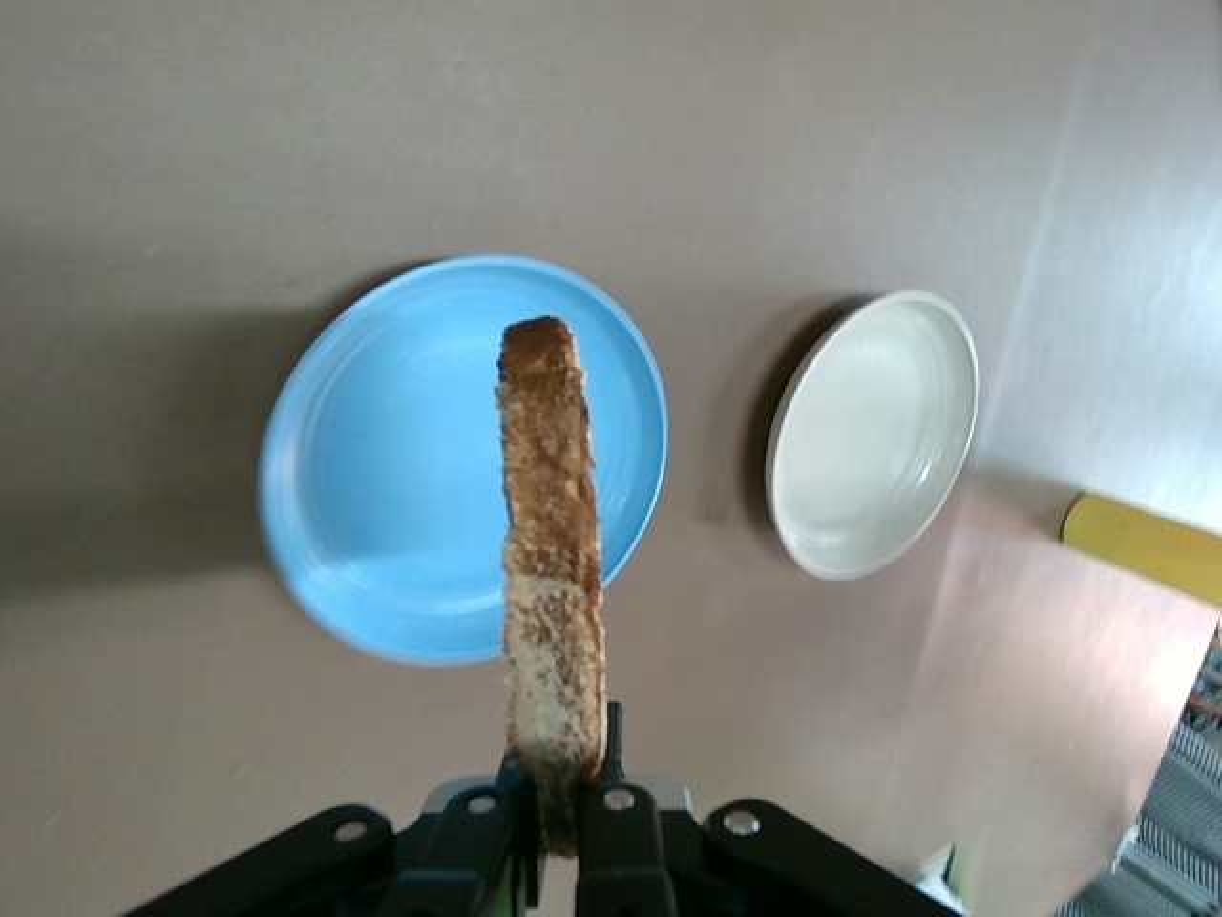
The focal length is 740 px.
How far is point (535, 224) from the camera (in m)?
0.35
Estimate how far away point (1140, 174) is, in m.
0.61
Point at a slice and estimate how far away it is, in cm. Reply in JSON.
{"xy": [554, 581], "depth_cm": 12.4}
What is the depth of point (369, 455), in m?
0.34
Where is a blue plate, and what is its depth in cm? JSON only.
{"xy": [379, 469], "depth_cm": 34.1}
